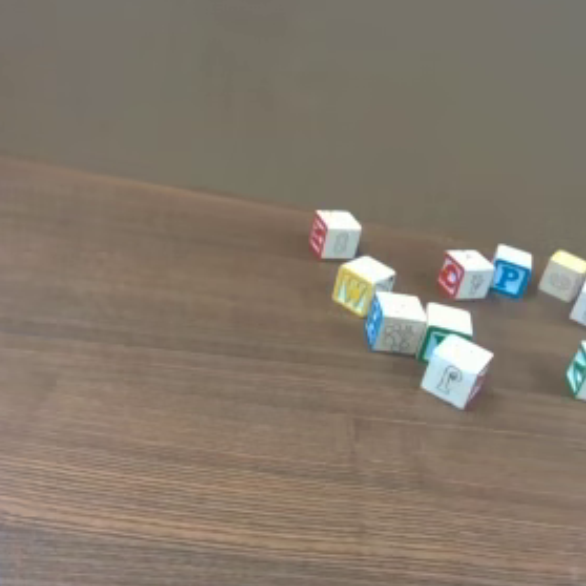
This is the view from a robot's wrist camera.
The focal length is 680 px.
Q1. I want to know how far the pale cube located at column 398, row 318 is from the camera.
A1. Around 44.0 cm

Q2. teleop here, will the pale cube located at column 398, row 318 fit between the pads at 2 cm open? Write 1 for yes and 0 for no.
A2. 0

